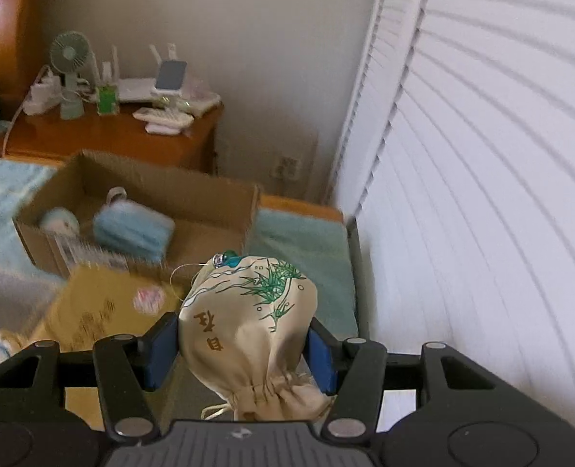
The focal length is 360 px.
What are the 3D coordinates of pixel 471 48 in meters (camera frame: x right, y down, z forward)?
(0.148, -0.142, 0.228)

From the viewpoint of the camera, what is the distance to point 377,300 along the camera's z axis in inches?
14.25

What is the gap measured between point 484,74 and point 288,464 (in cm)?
26.3

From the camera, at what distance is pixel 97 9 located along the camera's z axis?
750mm

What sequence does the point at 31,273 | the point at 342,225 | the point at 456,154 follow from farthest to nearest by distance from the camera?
the point at 342,225, the point at 31,273, the point at 456,154

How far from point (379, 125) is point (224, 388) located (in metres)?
0.412

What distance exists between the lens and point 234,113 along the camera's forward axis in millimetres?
955

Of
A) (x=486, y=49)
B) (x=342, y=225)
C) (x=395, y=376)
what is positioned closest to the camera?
(x=395, y=376)

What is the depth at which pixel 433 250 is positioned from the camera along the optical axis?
0.865 feet

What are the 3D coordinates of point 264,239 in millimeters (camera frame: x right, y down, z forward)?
(-27, 7, 417)

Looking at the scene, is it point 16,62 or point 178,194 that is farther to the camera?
point 16,62

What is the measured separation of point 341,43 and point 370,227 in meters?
0.605

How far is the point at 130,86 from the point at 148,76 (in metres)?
0.084

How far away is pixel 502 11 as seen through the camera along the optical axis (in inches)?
7.12

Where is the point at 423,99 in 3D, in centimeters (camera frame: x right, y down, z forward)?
(13.9, -13.3, 32.7)

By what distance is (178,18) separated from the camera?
2.588 feet

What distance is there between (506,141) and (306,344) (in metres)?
0.167

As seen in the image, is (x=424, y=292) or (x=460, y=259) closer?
(x=460, y=259)

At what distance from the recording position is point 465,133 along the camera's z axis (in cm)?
23.6

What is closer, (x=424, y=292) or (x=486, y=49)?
(x=486, y=49)

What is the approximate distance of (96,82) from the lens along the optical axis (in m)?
0.826

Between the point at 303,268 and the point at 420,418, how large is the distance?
33.7 cm

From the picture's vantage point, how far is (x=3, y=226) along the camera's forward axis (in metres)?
0.347
